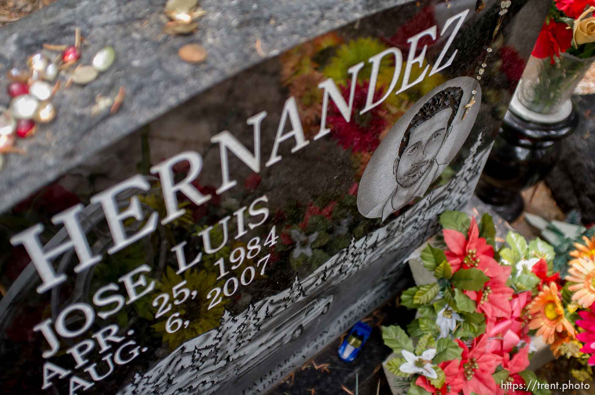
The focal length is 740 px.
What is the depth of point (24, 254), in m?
0.482
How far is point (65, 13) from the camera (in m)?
0.510
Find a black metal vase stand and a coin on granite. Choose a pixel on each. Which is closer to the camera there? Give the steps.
Black metal vase stand: at (523, 155), depth ≈ 98.2 cm
Coin on granite: at (179, 27), depth ≈ 50.2 cm
Comparison: 50.2 < 98.2
Answer: coin on granite
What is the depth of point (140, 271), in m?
0.549
